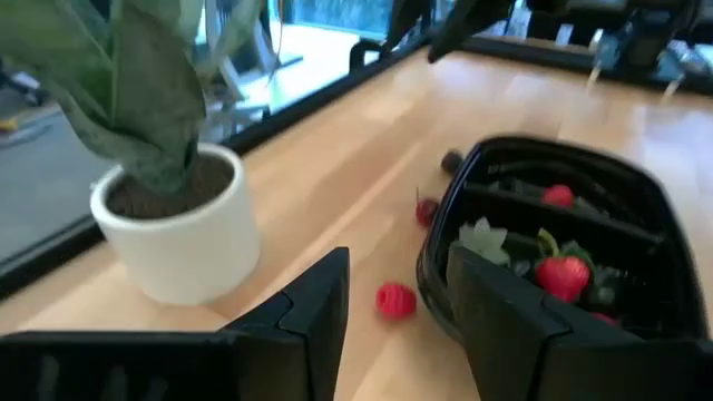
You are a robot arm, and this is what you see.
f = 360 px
[request] Would you be wrong to say the white pot at (189, 254) is in neither the centre nor the left of the picture?
(A) yes
(B) no
[reply] A
[request] If one sentence says the white pot at (189, 254) is not left of centre and another says the white pot at (189, 254) is not right of centre, which sentence is wrong, the first or the second?
(A) the second
(B) the first
[reply] B
